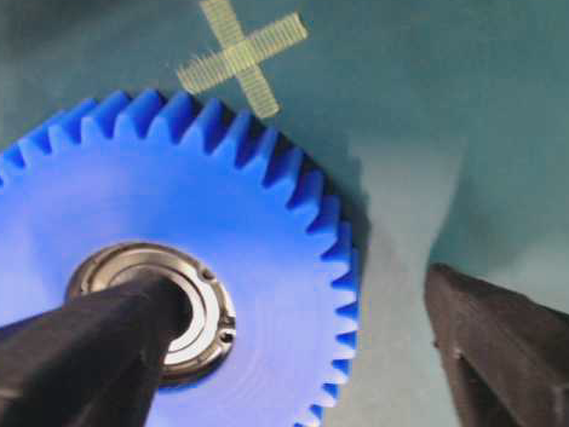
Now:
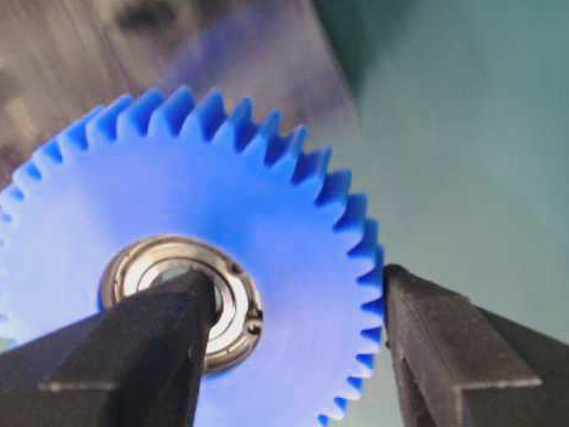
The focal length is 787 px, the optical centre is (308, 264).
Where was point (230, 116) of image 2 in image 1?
moved
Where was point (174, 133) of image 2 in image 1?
moved
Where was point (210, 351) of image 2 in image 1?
moved
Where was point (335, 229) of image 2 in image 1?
moved
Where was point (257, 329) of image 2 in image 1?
moved
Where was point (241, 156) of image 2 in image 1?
moved
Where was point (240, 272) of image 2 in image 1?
moved
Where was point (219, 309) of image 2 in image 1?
moved
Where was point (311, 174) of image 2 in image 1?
moved
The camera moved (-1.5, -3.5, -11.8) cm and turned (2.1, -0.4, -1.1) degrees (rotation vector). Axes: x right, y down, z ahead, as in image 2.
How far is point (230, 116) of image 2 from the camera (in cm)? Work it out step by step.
In image 1: it moved, so can't triangulate
Depth: about 14.4 cm
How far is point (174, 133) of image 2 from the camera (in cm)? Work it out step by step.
In image 1: it moved, so can't triangulate
Depth: about 14.4 cm
